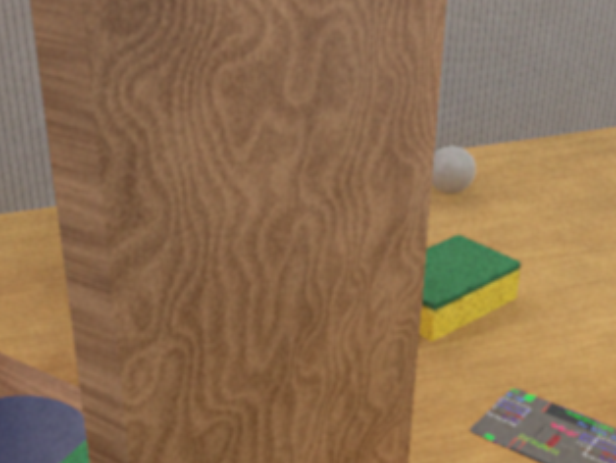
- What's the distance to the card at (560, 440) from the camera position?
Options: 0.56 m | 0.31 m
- 0.56 m
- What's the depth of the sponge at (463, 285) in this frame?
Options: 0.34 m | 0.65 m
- 0.65 m
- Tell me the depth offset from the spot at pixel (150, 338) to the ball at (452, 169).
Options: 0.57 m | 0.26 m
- 0.57 m
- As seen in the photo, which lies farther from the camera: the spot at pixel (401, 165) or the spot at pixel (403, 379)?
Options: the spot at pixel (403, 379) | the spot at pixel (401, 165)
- the spot at pixel (403, 379)
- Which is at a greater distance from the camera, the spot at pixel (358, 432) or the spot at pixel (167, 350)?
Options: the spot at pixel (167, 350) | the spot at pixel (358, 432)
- the spot at pixel (358, 432)
